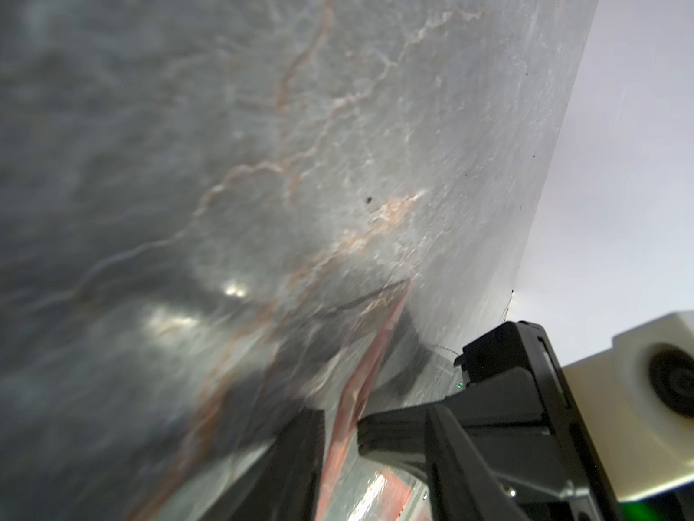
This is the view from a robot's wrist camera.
Between the surface at (259, 374) and the surface at (622, 228), the one lying at greater depth is the surface at (622, 228).
The surface at (579, 120) sits deeper in the scene than the surface at (587, 478), by 34.6 centimetres.
The distance between the lens and the surface at (55, 250) is 4.0 centimetres.
From the surface at (587, 478) to the surface at (622, 228) it is 53.8 centimetres.
The estimated depth of the surface at (359, 290) from the camera is 10.0 centimetres.
